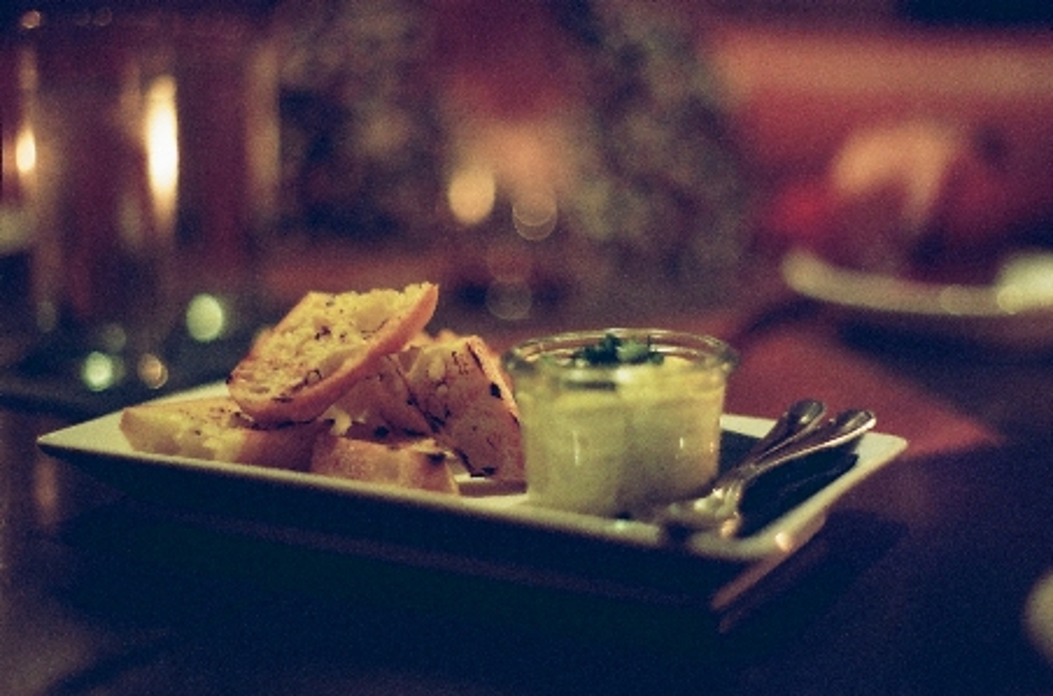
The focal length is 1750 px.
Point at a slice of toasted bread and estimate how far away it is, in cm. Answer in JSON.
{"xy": [327, 350], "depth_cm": 66.2}
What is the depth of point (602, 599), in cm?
54.9
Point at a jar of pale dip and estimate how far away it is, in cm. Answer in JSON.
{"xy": [618, 415], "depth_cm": 59.0}
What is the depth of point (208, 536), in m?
0.621
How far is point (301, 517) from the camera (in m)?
0.594
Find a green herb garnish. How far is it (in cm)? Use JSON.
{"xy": [618, 352], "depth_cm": 61.1}
